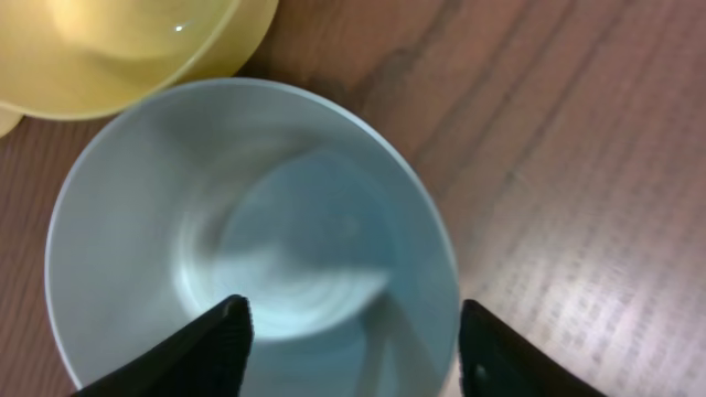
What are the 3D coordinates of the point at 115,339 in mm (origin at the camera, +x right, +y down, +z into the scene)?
(-78, 48, 118)

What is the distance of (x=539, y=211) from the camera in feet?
0.422

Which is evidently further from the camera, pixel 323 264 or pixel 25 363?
pixel 25 363

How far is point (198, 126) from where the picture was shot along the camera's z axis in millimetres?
119

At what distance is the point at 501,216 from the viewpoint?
131 mm

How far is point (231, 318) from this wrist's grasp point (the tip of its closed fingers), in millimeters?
30

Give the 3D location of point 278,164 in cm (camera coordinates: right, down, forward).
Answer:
(-2.8, -1.2, 13.9)

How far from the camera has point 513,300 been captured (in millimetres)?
133

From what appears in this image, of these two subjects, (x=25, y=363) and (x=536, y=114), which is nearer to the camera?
(x=536, y=114)

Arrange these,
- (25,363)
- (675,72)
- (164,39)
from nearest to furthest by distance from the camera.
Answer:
(675,72) → (164,39) → (25,363)

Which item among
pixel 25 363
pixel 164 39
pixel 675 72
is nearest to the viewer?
pixel 675 72

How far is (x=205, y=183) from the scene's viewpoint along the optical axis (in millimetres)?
144

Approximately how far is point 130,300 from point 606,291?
171 mm

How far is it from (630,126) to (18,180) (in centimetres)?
24.6

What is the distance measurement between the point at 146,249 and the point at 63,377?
0.297 feet

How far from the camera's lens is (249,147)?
140 millimetres

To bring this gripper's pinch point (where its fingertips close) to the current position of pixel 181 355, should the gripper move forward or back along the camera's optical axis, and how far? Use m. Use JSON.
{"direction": "back", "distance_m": 0.028}

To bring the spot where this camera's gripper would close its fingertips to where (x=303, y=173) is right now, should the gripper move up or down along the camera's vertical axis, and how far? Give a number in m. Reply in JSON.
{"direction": "up", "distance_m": 0.044}

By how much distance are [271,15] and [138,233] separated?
0.092m

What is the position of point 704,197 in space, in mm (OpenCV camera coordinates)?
(121, 0, 121)

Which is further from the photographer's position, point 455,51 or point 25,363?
point 25,363

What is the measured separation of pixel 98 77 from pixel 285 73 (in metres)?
0.071

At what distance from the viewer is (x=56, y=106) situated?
0.350 ft

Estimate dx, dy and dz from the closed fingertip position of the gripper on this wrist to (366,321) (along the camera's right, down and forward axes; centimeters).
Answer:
(0.7, 1.4, 4.5)

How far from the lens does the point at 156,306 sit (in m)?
0.137

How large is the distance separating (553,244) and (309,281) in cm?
9.3

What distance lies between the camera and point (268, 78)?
13.6 cm
